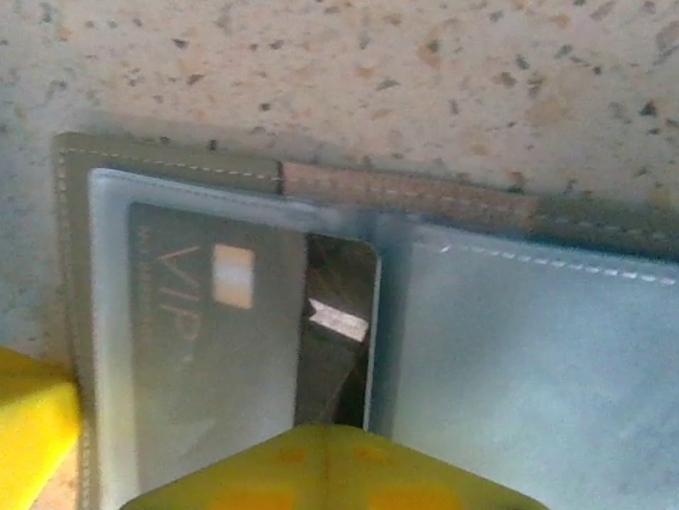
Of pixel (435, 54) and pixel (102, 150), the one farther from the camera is pixel (102, 150).
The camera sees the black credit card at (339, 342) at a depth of 10.3 centimetres.
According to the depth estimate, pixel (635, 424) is 8.6 centimetres from the camera.
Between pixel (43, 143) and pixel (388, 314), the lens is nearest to pixel (388, 314).
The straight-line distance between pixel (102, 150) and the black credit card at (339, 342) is 6.8 centimetres.
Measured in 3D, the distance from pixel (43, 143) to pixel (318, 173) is 7.6 centimetres.
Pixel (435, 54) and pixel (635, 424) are 6.6 centimetres apart.
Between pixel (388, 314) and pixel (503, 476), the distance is 3.4 centimetres.
